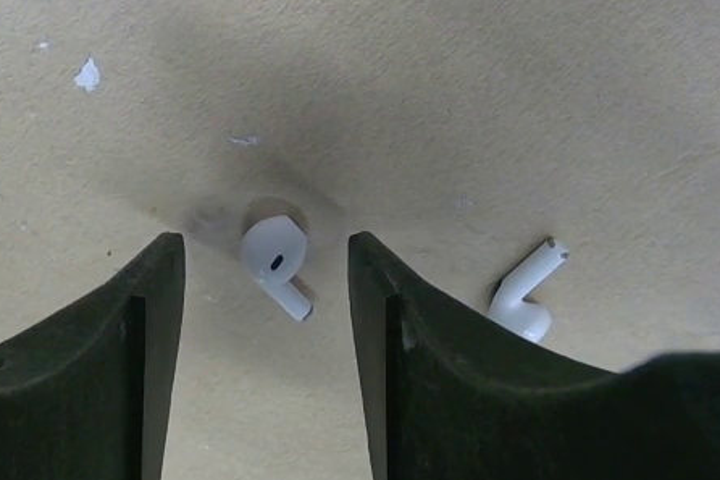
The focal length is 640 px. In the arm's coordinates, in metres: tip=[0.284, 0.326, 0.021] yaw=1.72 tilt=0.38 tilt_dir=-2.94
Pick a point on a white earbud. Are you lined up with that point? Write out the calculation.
White earbud: pixel (276, 241)
Going straight down, the gripper lands at: (266, 234)
Gap right in the picture: about 0.003 m
Gap up in the picture: about -0.001 m
Picture right, in the arm's axes = (cos(yaw), sin(yaw)) = (cos(1.72), sin(1.72)) = (-0.149, 0.989)
Picture up, in the arm's axes = (-sin(yaw), cos(yaw)) = (-0.989, -0.149)
Move = gap right * picture right + gap up * picture up = 0.003 * (-0.149, 0.989) + (-0.001) * (-0.989, -0.149) = (0.001, 0.003) m
Target = tip + move = (0.284, 0.326) + (0.001, 0.003) = (0.285, 0.329) m
Length of the move = sqrt(0.001^2 + 0.003^2) = 0.003 m
Lined up (within 0.02 m)? 0.003 < 0.02, so yes
